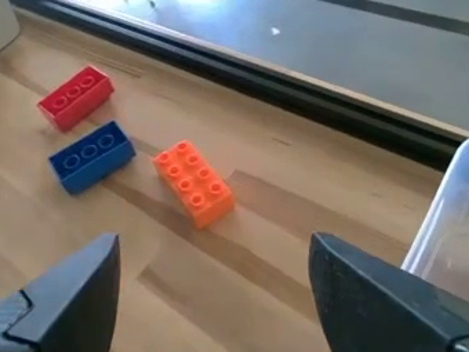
Question: If a spotlight sweeping sideways lit the blue block at x=100, y=153 first and then the orange block at x=203, y=192, which way was it moving, left or right?
Answer: right

Question: If the orange block at x=203, y=192 were exchanged with the blue block at x=100, y=153, would the orange block at x=203, y=192 have to travel leftward in the camera's view?
Answer: yes

